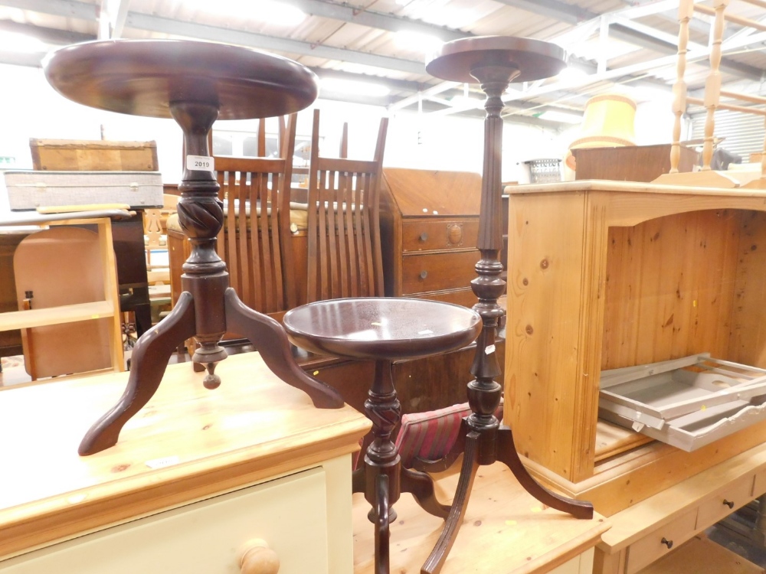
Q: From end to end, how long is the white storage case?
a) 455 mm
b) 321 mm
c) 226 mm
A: a)
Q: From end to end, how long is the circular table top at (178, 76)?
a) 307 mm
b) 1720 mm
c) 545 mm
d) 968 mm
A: a)
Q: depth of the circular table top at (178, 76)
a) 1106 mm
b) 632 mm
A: b)
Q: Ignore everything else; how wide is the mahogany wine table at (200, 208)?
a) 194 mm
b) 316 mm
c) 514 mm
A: b)
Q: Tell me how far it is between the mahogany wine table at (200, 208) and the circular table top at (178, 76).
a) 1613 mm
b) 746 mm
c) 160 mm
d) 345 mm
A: c)
